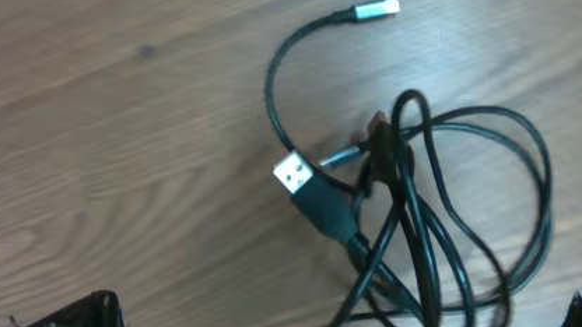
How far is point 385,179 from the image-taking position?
11.62 inches

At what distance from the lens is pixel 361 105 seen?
31.0 cm

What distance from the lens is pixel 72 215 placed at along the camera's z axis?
351 millimetres

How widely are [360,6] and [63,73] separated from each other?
0.214 metres

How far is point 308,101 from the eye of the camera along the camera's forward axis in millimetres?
315

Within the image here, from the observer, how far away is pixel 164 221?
1.117 feet

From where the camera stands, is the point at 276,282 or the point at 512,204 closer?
the point at 512,204

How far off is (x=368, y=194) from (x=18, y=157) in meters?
0.254

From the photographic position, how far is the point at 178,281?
13.50 inches

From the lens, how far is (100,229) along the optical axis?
34.9cm

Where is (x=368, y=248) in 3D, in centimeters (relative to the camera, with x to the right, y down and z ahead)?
(5.5, 5.9, 31.5)

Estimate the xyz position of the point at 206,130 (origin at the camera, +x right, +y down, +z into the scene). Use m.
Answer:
(-0.058, -0.023, 0.329)

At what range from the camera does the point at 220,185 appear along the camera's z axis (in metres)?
0.331

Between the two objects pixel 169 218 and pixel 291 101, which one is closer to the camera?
pixel 291 101

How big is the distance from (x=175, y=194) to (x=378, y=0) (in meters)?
0.196

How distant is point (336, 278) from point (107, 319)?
0.244m

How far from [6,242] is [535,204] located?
0.383 meters

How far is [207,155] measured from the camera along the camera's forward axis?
1.085ft

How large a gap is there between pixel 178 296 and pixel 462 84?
0.253 m

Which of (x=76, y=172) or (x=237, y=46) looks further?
(x=76, y=172)

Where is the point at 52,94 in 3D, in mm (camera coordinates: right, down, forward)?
(-168, -49, 345)
